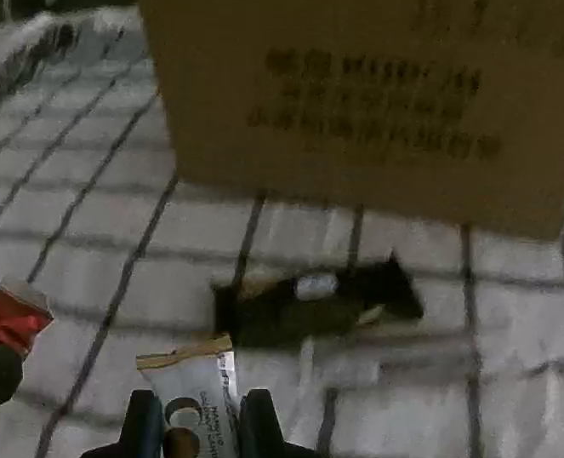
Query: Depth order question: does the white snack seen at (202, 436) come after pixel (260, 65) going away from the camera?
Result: No
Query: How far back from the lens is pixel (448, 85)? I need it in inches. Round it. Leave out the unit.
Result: 9
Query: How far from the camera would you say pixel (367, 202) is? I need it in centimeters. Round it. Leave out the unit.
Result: 29
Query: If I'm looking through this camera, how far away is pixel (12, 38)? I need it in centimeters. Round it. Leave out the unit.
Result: 67
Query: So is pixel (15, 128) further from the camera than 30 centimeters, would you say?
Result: Yes
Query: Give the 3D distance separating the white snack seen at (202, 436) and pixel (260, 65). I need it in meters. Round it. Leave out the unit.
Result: 0.19
